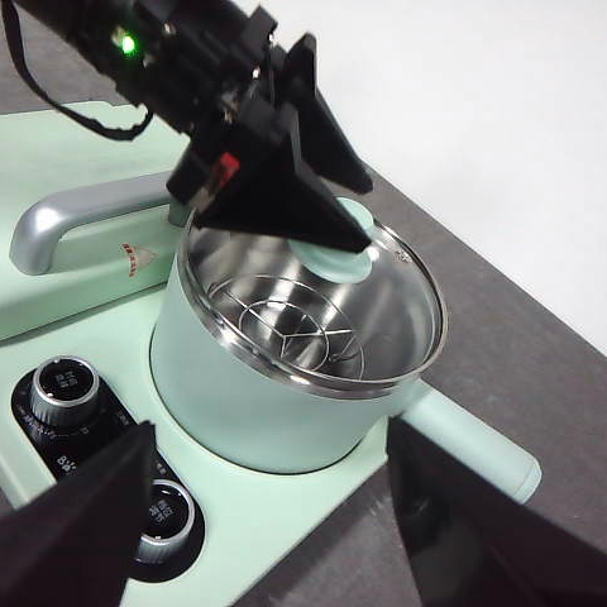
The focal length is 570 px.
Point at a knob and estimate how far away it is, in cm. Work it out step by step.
Position in the image: (65, 386)
Edge pixels: (65, 357), (65, 426)
Apparent size = 426 − 357 = 69 px
Actual size ≈ 3.6 cm
Depth = focal length × actual size / apparent size = 570 × 3.6 / 69 = 29.7 cm
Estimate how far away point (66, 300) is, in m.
0.334
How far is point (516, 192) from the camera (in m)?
0.636
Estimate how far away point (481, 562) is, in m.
0.079
